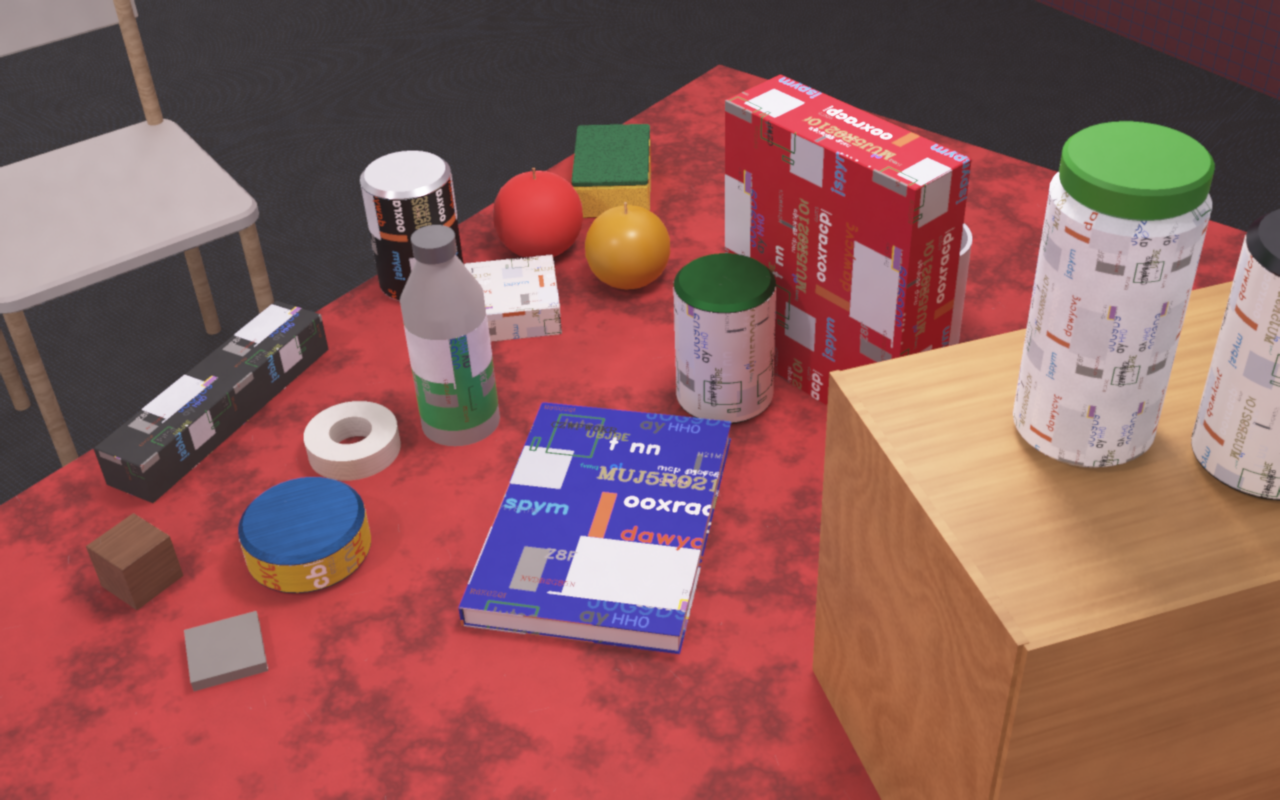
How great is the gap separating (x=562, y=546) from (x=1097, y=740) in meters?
0.403

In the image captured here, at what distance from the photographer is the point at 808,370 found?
107.8cm

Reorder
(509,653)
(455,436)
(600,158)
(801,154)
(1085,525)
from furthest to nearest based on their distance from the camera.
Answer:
(600,158) → (455,436) → (801,154) → (509,653) → (1085,525)

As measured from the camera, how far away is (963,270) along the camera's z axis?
3.542ft

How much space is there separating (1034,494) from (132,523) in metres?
0.601

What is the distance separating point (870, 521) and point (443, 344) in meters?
0.390

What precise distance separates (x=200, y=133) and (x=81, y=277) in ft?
4.607

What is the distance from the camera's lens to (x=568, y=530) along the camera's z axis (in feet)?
3.156

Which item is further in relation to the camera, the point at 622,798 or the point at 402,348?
the point at 402,348

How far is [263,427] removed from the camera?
108.7 centimetres

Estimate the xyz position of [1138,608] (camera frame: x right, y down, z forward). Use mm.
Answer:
(211, 88, 603)

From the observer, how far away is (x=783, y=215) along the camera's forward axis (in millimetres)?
1019

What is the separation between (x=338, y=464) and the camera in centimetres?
102.7

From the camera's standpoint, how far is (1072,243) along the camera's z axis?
0.604 meters

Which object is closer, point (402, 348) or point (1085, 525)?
point (1085, 525)

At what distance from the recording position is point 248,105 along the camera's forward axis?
3.577 m

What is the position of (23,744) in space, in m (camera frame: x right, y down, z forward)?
(-0.373, 0.208, 0.861)
